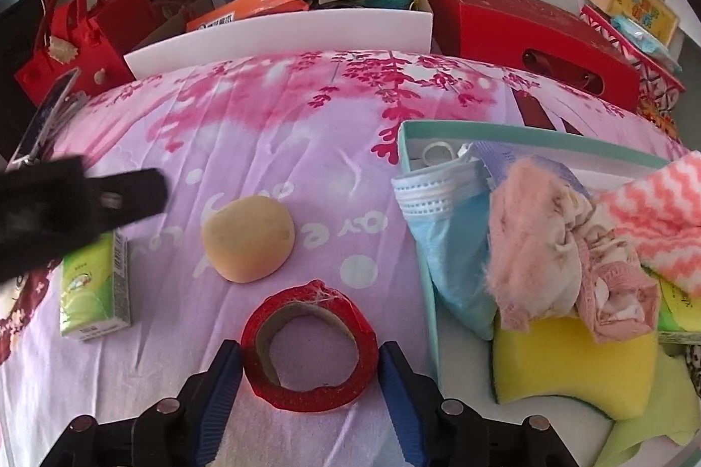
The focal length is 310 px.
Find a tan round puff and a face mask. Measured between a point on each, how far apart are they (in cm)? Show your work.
Tan round puff: at (248, 238), depth ≈ 15.5 cm
Face mask: at (432, 203), depth ≈ 9.8 cm
Offset across the image ≈ 7.3 cm
Depth offset = 15.5 - 9.8 = 5.7 cm
Straight-line distance = √(offset across the image² + depth offset²) = √(7.3² + 5.7²) = 9.3 cm
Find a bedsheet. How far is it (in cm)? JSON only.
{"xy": [251, 122], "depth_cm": 22.1}
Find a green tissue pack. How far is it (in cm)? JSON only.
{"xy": [97, 293], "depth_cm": 14.5}
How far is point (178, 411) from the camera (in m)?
0.074
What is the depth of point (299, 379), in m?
0.133
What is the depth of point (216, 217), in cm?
16.7
